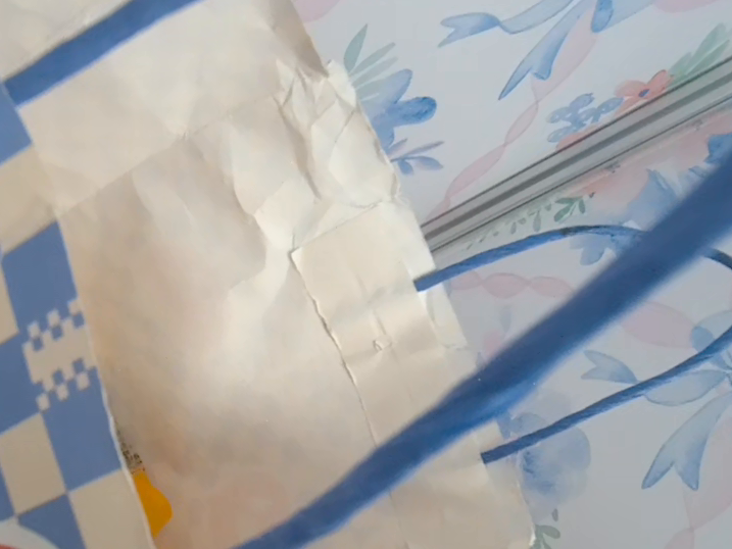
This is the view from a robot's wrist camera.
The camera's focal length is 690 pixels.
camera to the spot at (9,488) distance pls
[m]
0.085 m
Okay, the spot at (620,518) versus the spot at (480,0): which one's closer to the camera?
the spot at (480,0)
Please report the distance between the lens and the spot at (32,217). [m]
0.085 m
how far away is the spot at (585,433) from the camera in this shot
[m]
0.929 m
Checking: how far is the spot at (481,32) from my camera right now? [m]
0.742 m
